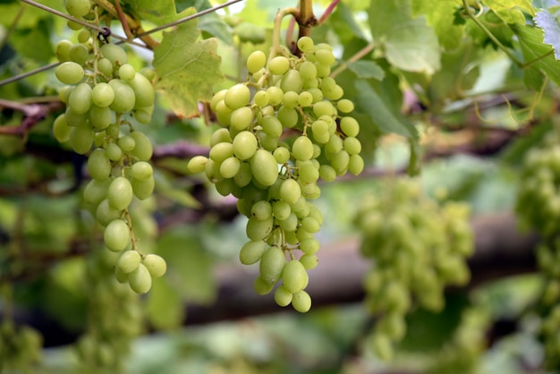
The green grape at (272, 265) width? Roughly 1.5 centimetres
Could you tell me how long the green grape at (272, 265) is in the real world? Roughly 2.4 centimetres
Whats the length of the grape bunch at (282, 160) Roughly 17.3 centimetres
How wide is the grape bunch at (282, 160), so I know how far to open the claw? Roughly 11.0 centimetres
